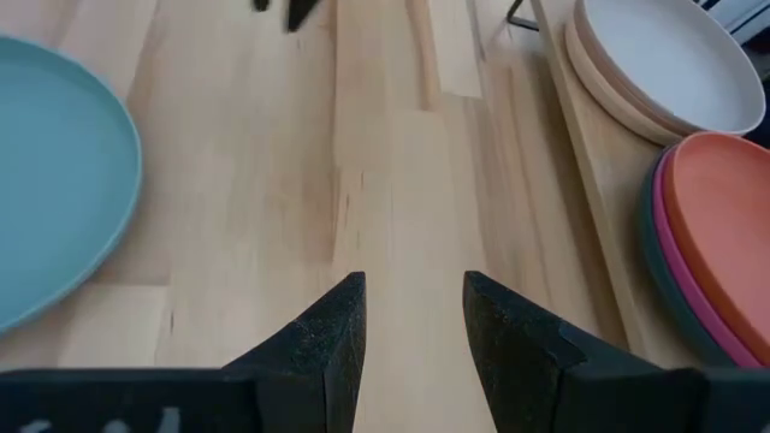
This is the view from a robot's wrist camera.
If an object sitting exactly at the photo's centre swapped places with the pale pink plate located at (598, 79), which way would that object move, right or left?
Right.
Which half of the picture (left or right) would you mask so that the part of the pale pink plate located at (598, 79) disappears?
Right.
